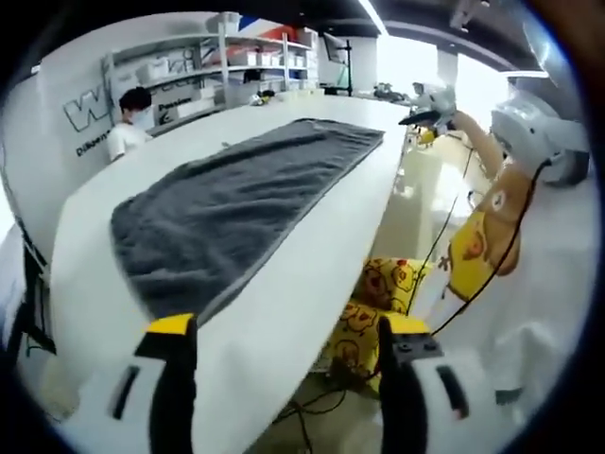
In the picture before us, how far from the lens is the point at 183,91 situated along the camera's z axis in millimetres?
2360

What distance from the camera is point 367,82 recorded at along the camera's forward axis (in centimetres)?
422.8

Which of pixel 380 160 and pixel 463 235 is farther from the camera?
pixel 380 160

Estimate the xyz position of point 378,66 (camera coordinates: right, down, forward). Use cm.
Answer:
(223.0, -450.5, 384.3)

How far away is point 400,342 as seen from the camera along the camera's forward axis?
7.3cm

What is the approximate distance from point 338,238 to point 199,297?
0.160 m

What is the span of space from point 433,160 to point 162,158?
3.547m

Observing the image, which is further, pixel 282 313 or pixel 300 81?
pixel 300 81

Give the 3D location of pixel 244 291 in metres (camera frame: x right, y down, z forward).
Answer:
(-0.051, 0.060, 0.176)

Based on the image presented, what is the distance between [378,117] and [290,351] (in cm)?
98.9

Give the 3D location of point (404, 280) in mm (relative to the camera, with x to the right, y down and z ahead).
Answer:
(262, 130, 434)

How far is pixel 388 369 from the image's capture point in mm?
65

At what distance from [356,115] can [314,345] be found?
93.1 centimetres

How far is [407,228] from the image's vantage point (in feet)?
4.849

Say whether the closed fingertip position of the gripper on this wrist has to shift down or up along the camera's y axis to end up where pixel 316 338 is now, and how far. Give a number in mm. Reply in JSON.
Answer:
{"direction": "down", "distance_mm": 37}

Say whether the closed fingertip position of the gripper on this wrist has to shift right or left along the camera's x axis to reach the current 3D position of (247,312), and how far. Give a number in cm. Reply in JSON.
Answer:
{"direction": "left", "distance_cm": 4.3}

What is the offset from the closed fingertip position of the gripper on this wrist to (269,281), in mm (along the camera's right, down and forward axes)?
(-25, 0, 61)

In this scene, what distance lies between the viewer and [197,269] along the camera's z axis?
0.606 feet

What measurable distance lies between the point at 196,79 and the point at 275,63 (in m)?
1.605

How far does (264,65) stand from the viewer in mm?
2730

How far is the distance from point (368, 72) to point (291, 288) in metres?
6.232

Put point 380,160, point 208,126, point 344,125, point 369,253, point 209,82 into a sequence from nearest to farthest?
point 369,253, point 380,160, point 344,125, point 208,126, point 209,82

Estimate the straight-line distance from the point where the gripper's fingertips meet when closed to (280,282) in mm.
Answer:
61

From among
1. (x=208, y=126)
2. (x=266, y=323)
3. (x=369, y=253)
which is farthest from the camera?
(x=208, y=126)

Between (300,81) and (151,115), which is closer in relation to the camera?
(151,115)

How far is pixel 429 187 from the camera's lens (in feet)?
6.441

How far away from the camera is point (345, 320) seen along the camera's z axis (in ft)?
1.274
